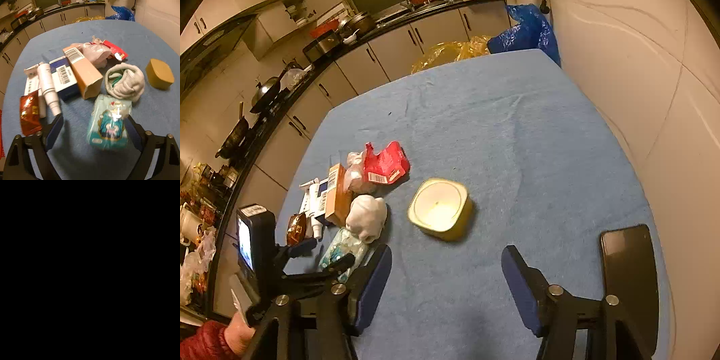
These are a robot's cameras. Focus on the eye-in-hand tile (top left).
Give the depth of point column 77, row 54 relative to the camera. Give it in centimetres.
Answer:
Approx. 13.6 centimetres
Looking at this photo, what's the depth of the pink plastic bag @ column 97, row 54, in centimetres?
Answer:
Approx. 13.8 centimetres
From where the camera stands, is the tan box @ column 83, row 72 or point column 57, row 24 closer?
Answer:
The tan box @ column 83, row 72
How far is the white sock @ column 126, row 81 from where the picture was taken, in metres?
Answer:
Approx. 0.107 metres
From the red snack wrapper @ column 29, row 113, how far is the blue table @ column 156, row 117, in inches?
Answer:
Approx. 8.4 inches
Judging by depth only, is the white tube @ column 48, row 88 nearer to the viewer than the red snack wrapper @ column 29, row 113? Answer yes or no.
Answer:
No
